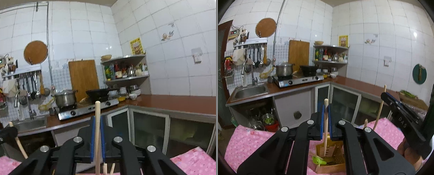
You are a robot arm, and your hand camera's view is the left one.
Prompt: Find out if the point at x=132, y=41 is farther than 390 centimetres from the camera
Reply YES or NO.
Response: NO

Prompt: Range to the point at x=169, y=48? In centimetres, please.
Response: From the viewpoint of this photo, the point at x=169, y=48 is 124.3 centimetres away.

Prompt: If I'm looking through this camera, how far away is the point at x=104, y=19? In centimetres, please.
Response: From the lens, the point at x=104, y=19 is about 187.4 centimetres away.

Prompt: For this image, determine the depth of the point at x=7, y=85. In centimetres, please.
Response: From the viewpoint of this photo, the point at x=7, y=85 is 88.4 centimetres away.

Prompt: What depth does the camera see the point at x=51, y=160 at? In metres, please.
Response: In camera coordinates, the point at x=51, y=160 has a depth of 0.057 metres.

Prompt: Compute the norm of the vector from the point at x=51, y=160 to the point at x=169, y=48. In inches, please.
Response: The real-world distance between the point at x=51, y=160 and the point at x=169, y=48 is approximately 62.7 inches.

